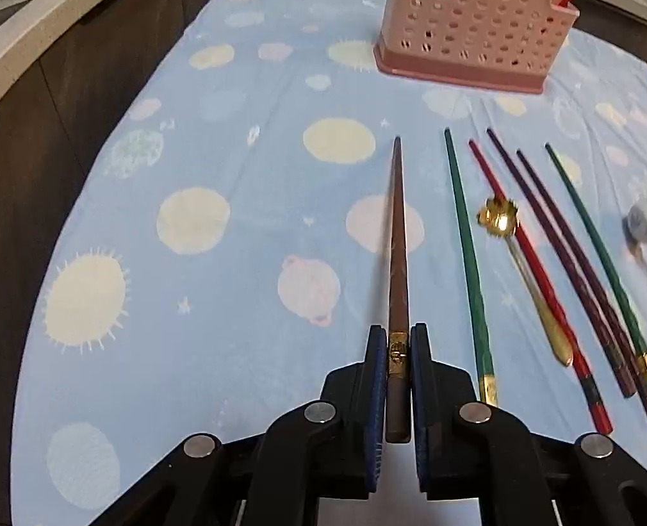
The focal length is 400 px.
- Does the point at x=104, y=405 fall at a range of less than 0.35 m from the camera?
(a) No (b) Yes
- b
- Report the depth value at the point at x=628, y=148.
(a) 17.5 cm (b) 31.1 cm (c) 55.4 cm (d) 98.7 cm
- b
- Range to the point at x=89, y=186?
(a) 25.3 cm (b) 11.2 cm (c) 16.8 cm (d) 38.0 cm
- a
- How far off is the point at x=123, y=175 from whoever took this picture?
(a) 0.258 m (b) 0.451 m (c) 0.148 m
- a
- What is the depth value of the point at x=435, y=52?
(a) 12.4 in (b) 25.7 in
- a
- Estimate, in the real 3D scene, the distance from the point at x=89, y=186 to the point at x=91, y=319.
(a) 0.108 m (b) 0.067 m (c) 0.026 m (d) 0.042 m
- a
